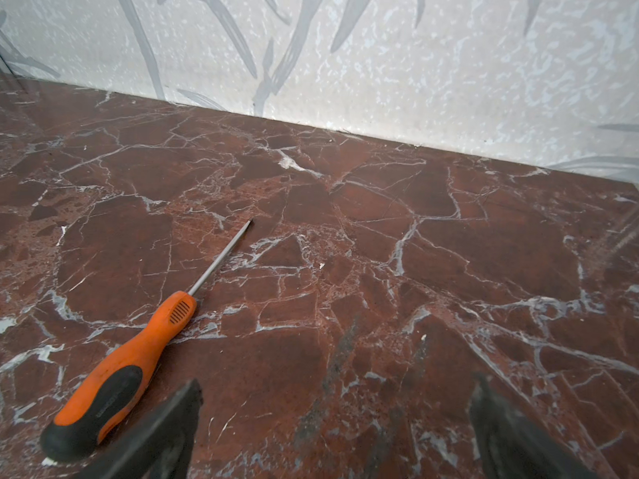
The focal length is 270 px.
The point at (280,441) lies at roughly 0.165 m from the camera.
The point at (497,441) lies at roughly 0.075 m from the camera.
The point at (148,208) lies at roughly 0.303 m from the camera.
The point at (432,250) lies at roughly 0.260 m from the camera.
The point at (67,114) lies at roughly 0.451 m from the camera.
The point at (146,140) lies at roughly 0.398 m from the camera.
